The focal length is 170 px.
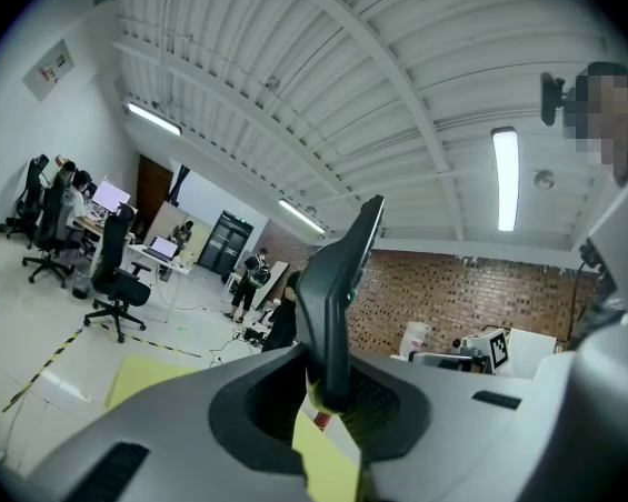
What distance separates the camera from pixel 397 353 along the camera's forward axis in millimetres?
2013

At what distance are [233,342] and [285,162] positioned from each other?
114.88 inches

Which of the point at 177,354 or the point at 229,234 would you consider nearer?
the point at 177,354

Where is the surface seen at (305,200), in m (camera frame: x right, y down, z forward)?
(-0.187, -1.080, 3.525)

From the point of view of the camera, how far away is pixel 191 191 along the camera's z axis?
5417mm

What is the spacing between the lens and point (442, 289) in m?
2.00

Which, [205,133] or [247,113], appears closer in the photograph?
[247,113]

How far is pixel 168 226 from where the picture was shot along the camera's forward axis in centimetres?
415.2

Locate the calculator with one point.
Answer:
(337, 300)

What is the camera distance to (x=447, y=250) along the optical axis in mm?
2167

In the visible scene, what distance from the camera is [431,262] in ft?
7.53

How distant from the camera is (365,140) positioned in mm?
1707

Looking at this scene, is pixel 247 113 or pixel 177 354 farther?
pixel 247 113

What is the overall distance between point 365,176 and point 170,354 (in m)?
3.13

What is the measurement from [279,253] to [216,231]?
8.709 feet

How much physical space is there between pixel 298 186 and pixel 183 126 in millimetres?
2568

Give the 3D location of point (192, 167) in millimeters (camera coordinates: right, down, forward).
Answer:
(-2661, -1906, 3080)

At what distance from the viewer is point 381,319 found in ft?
8.09
